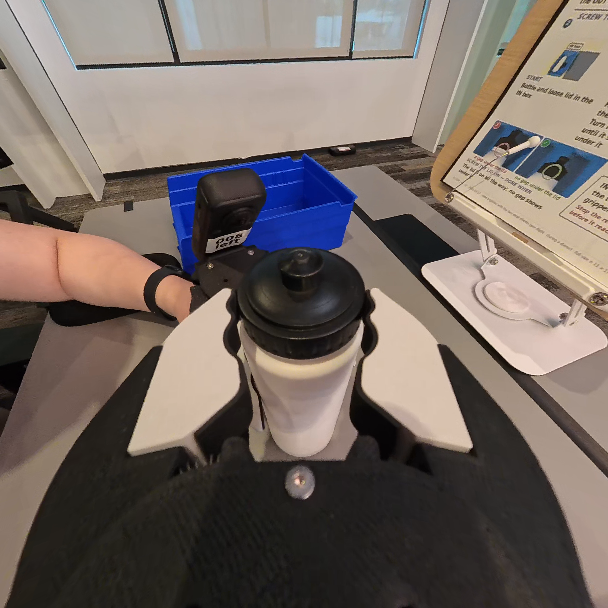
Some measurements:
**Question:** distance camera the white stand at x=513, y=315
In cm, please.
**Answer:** Looks like 37.5 cm.

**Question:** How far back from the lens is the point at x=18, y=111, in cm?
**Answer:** 175.5 cm.

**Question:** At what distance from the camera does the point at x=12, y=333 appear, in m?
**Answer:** About 0.485 m.

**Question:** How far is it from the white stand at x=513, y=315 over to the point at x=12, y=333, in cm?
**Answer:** It comes to 87.0 cm.

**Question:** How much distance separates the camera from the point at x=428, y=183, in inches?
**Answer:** Maybe 92.8 in.

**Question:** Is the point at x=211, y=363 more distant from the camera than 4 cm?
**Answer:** Yep

